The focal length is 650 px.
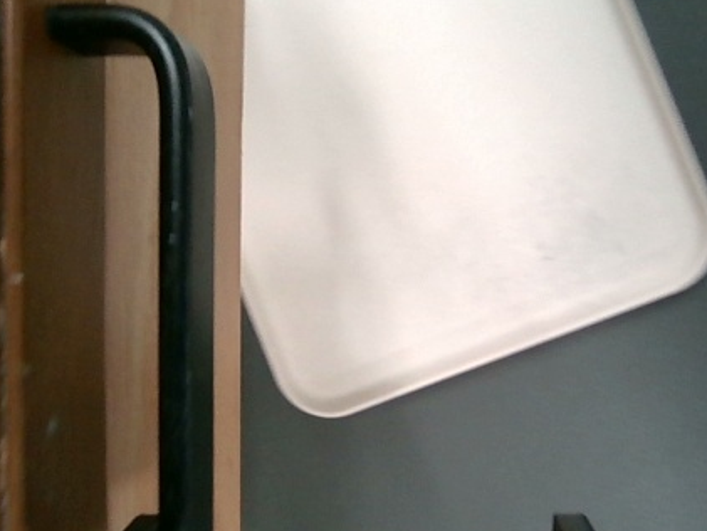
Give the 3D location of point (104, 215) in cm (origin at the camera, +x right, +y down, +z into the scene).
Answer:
(-6.0, -1.2, 16.0)

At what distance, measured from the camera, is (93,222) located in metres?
0.156

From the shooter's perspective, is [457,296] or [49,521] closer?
[49,521]

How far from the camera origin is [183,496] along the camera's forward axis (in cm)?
12.9

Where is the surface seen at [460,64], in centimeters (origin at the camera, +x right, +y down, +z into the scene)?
(6.5, -12.0, 39.0)

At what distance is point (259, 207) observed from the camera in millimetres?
418

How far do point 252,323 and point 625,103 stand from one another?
262 millimetres

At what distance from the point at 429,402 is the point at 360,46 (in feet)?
0.731

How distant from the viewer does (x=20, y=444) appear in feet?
0.424

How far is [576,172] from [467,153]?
0.213 feet

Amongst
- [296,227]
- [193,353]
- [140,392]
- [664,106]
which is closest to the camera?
[193,353]

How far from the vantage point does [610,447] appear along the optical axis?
0.371 meters

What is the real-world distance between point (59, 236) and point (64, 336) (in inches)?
0.87

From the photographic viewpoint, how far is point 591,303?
373mm

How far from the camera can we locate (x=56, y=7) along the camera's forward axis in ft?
0.462

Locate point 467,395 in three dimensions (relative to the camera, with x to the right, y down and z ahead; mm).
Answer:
(70, 80, 390)

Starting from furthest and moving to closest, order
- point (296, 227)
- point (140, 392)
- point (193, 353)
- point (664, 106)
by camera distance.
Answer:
point (296, 227) > point (664, 106) > point (140, 392) > point (193, 353)

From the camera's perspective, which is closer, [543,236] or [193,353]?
[193,353]

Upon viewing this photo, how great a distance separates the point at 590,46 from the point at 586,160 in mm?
66

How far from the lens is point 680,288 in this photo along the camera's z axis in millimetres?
361

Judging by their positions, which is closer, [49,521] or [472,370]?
[49,521]

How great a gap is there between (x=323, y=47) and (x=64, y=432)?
12.54 inches

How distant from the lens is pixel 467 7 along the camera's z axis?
0.389 meters
